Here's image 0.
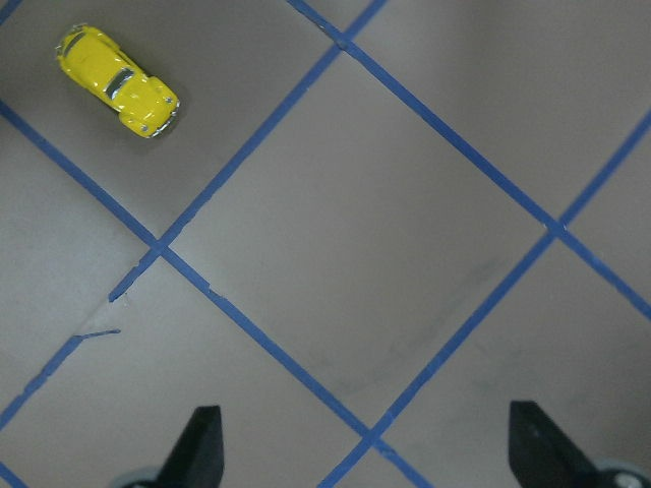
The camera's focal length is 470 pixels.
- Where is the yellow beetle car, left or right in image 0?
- left
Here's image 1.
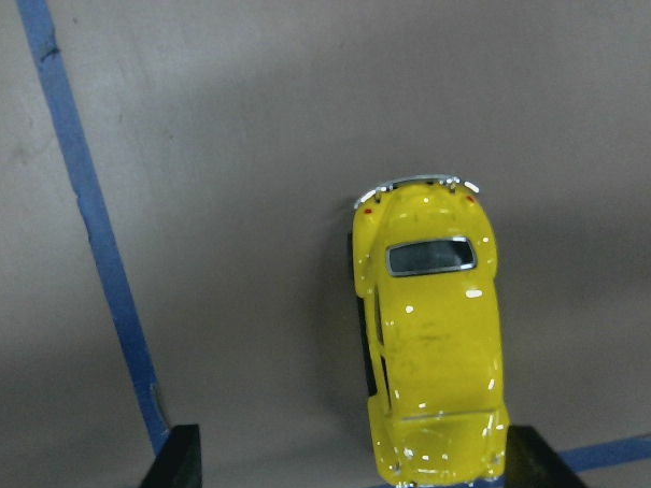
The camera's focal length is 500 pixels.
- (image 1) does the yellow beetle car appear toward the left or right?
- right
